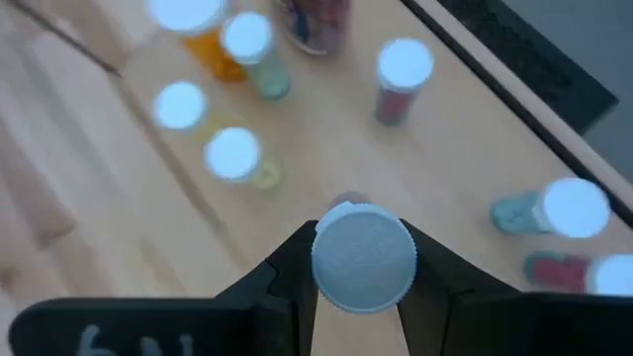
**Passing an item from the spot of the bottle at (x=247, y=33) to the spot of the white cap at (x=406, y=57), which image direction does it move: left or right?**
Right

**If a tool must reach the white cap at (x=406, y=57) from the side facing the bottle at (x=247, y=33), is that right or left, from the camera's view?**
Left

